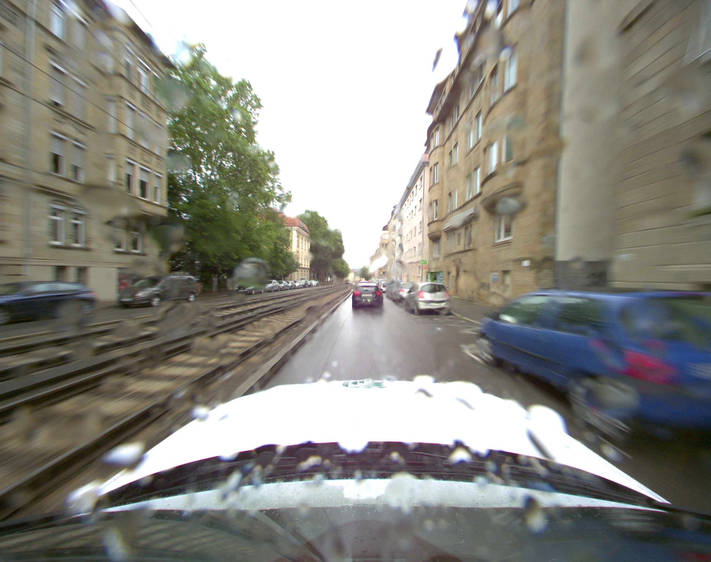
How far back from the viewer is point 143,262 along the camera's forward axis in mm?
19531

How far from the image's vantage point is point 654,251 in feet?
20.2

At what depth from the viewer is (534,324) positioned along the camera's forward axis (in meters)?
3.58

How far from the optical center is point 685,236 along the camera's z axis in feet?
18.4

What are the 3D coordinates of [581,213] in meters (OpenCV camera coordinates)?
(8.46, -2.49, 10.20)

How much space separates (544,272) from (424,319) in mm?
4861

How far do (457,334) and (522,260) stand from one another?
610 centimetres

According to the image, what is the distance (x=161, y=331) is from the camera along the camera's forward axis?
709 cm

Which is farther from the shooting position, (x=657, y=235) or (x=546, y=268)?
(x=546, y=268)

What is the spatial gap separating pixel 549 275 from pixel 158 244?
2553 cm

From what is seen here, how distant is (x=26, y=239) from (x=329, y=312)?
15.1 meters

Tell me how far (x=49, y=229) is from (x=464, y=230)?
77.3 ft

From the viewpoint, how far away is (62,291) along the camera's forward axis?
36.0 ft

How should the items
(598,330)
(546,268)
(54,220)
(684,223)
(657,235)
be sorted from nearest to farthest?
(598,330)
(684,223)
(657,235)
(546,268)
(54,220)

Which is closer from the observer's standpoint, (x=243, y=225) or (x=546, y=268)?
(x=546, y=268)

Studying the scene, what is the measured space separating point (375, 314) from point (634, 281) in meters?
8.50

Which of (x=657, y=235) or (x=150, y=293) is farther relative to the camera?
(x=150, y=293)

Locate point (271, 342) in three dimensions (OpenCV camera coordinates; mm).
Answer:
(-2219, 1548, 6604)

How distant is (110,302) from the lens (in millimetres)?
15766

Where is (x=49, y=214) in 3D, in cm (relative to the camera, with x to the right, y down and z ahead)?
(-1590, -328, 1359)

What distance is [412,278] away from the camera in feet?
124

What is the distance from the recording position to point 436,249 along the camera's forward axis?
26.1m

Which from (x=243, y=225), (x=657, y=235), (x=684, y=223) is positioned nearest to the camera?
(x=684, y=223)
